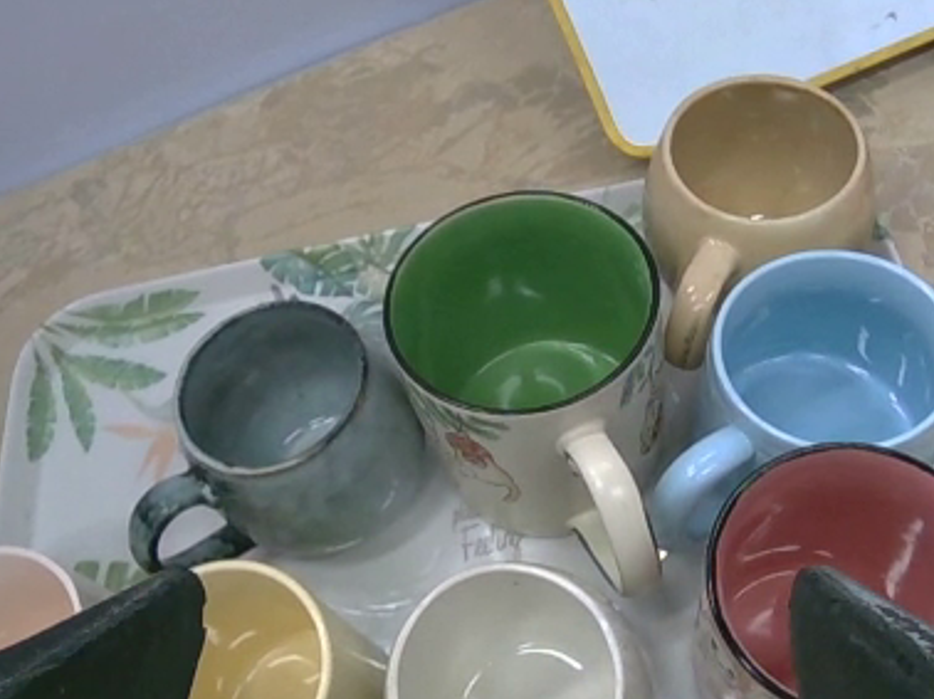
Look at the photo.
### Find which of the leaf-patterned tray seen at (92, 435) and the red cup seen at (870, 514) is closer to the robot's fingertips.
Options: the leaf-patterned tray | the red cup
the red cup

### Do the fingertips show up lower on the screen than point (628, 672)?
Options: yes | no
no

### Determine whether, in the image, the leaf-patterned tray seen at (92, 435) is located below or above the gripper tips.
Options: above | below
above

